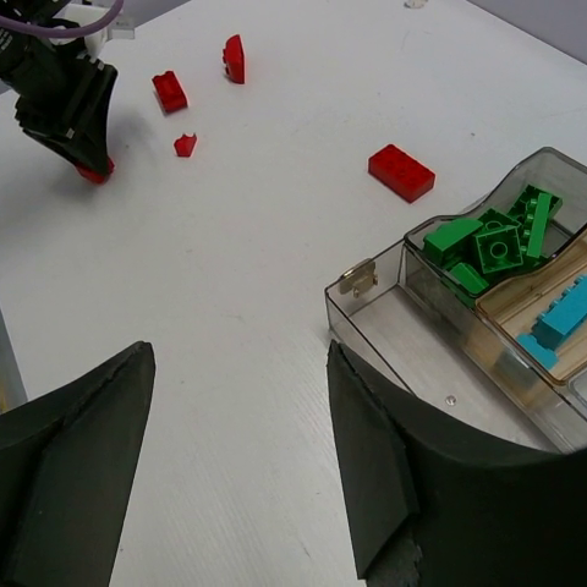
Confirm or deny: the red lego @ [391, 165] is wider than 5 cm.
No.
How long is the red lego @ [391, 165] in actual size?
About 6.6 cm.
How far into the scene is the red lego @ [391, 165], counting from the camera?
Estimated at 48.7 cm.
